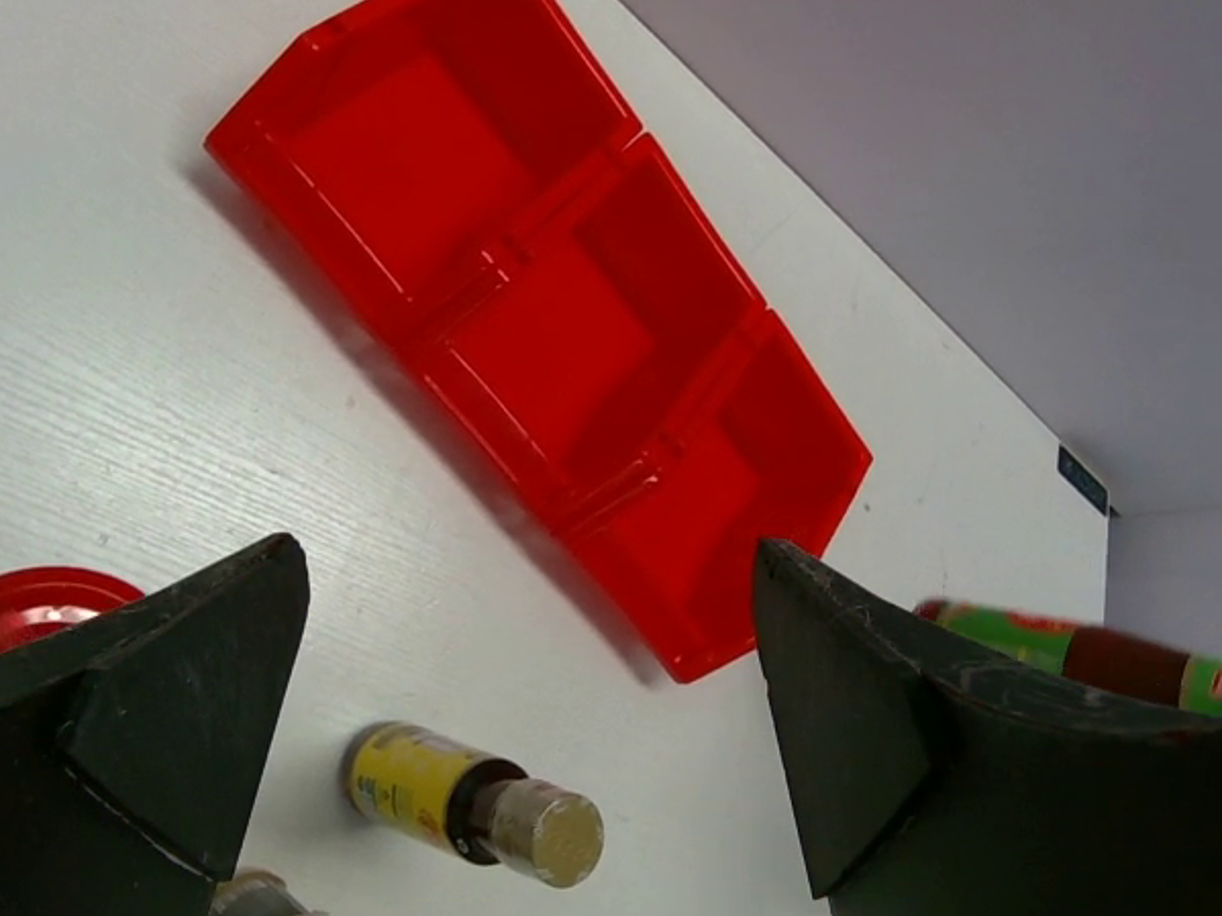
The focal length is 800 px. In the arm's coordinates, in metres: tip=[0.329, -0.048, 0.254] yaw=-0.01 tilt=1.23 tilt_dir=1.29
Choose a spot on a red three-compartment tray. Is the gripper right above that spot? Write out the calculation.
Red three-compartment tray: pixel (439, 139)
Going straight down, the gripper lands at: (208, 617)
Error right in the picture ≈ 0.089 m
Error up in the picture ≈ 0.264 m
Picture right, in the arm's axes = (cos(yaw), sin(yaw)) = (cos(-0.01), sin(-0.01)) = (1.000, -0.010)
Picture up, in the arm's axes = (-sin(yaw), cos(yaw)) = (0.010, 1.000)
Move = error right × picture right + error up × picture up = 0.089 × (1.000, -0.010) + 0.264 × (0.010, 1.000) = (0.092, 0.263) m
Target = tip + move = (0.329, -0.048) + (0.092, 0.263) = (0.421, 0.215) m
Length of the move = √(0.092² + 0.263²) = 0.279 m
Lined up (within 0.02 m)? 0.279 ≥ 0.02, so no
